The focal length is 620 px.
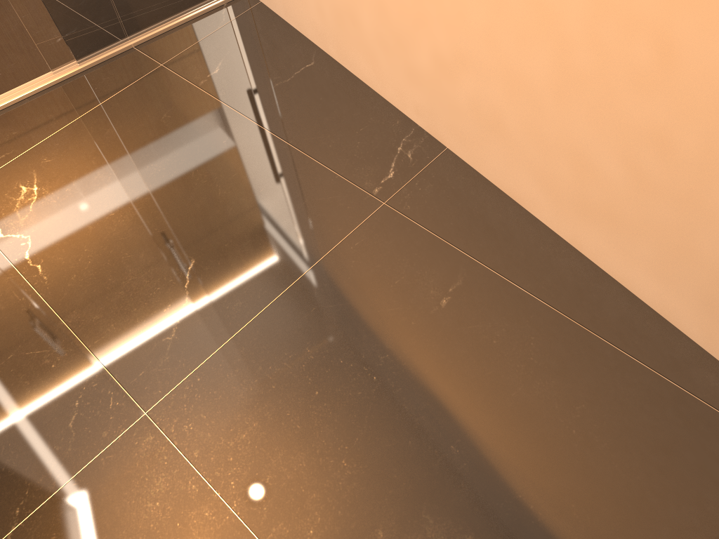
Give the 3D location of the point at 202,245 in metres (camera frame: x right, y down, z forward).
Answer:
(-0.53, -0.08, 2.10)

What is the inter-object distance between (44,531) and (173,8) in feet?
7.43

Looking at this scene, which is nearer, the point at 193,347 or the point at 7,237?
the point at 193,347

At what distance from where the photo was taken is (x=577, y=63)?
150 cm

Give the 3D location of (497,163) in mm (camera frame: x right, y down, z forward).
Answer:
(448, -345, 2020)

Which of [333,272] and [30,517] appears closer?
[30,517]

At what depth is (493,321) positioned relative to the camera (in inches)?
70.7

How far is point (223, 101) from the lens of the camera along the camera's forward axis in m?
2.54

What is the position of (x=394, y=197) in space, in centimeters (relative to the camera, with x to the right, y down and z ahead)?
(12, -25, 213)

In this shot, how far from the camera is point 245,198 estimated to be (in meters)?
2.21

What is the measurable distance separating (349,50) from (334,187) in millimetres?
645

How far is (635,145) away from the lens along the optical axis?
149 centimetres

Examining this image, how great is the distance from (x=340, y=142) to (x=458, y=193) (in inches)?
20.0

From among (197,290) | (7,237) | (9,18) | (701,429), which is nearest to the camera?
(701,429)

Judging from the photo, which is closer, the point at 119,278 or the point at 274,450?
the point at 274,450

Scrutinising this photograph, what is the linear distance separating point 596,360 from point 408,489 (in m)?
0.62

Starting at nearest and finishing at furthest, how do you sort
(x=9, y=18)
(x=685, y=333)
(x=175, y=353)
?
(x=685, y=333) → (x=175, y=353) → (x=9, y=18)

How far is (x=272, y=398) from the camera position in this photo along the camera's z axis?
5.69ft

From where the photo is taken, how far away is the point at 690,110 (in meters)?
1.30

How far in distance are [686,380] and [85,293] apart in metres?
1.81

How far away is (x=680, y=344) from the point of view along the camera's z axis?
1689mm

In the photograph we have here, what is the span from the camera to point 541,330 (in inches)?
69.4

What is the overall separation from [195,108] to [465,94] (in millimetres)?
1161
